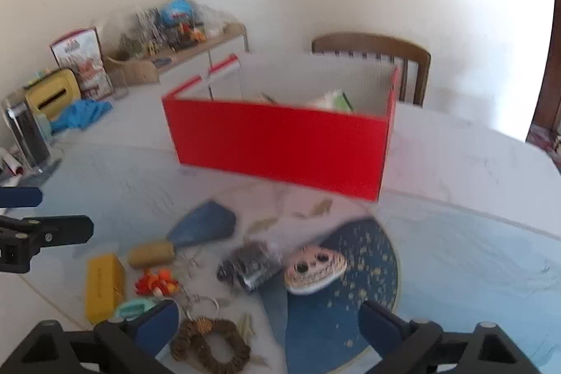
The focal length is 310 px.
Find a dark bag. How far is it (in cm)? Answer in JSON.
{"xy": [250, 267], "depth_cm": 25.2}
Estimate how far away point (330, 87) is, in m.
0.462
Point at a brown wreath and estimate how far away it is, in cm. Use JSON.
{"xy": [210, 347], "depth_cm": 23.9}
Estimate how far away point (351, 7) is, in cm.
92.8
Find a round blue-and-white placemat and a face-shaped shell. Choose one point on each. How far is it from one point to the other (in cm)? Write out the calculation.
Round blue-and-white placemat: pixel (339, 322), depth ≈ 24.6 cm
Face-shaped shell: pixel (314, 268), depth ≈ 24.7 cm
Difference across the image ≈ 5.2 cm
Depth difference = 24.7 − 24.6 = 0.1 cm
Distance = √(difference across the image² + depth difference²) = √(5.2² + 0.1²) = 5.2 cm
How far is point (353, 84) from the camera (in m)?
0.441
